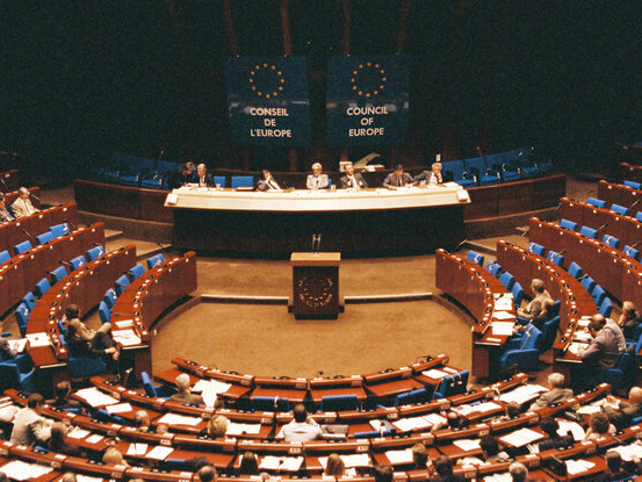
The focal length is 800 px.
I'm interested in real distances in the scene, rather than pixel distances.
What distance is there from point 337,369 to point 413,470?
14.1ft

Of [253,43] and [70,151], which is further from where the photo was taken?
[70,151]

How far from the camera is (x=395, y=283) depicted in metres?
14.9

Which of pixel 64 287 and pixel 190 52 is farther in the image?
pixel 190 52

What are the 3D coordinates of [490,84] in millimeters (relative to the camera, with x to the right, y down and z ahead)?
(4189, -3877, 19683)

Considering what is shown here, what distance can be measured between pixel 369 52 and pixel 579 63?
22.9 feet

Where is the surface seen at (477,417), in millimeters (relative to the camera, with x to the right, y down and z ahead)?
(1651, 1859, 8482)

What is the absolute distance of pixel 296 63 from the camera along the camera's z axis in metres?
17.9

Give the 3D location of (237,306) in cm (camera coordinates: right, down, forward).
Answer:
(-150, 116, 1422)

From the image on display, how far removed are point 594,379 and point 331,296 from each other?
4.89 meters

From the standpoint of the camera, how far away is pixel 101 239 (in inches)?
616

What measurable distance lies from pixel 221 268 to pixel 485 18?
8.99 meters

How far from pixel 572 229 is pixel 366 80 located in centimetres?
601

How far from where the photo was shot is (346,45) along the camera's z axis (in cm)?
1785

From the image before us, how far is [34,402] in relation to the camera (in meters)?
8.07

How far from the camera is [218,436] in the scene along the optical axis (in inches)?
304

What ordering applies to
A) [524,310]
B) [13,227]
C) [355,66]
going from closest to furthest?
[524,310] < [13,227] < [355,66]

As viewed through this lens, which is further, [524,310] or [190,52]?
[190,52]

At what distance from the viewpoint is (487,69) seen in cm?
1942

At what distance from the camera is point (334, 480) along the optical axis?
6.80 m

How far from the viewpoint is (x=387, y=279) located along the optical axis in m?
15.2

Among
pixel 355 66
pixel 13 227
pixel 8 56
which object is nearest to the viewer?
pixel 13 227

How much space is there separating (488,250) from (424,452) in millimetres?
10195
